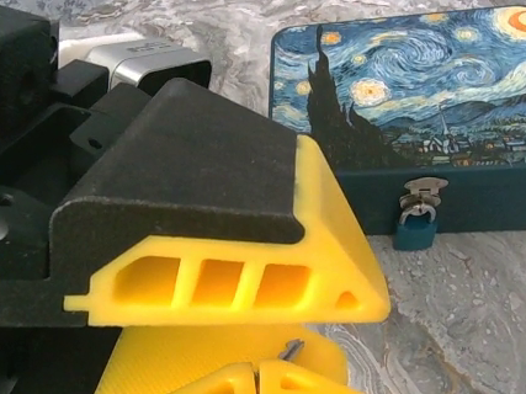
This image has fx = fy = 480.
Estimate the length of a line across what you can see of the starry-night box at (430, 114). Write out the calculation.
True span ≈ 14.4 cm
Opposite edges: (421, 13), (442, 230)
Span in the image = √((442 − 421)² + (230 − 13)²) = 218 px
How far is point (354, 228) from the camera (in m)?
0.102
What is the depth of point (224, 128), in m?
0.100
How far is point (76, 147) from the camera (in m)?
0.091
